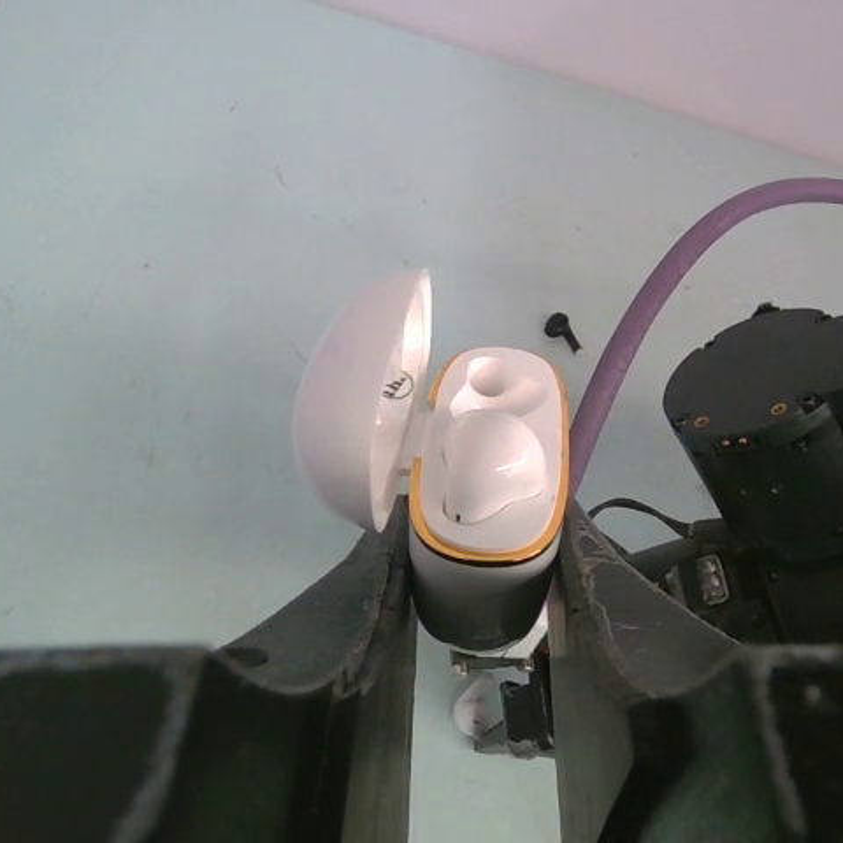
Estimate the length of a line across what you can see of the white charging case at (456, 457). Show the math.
Physical size ~ 4.8 cm
Endpoints: (339, 314), (548, 568)
Apparent size = sqrt((548 - 339)**2 + (568 - 314)**2) = 329 px
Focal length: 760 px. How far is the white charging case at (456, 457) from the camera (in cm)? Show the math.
Distance from the camera = focal length * physical size / apparent size = 760 * 4.8 / 329 = 11.1 cm
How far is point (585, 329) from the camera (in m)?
0.534
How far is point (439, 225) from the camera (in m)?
0.544
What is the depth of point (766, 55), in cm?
70.4
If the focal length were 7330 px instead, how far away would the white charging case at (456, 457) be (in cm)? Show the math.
Distance from the camera = focal length * physical size / apparent size = 7330 * 4.8 / 329 = 106.9 cm
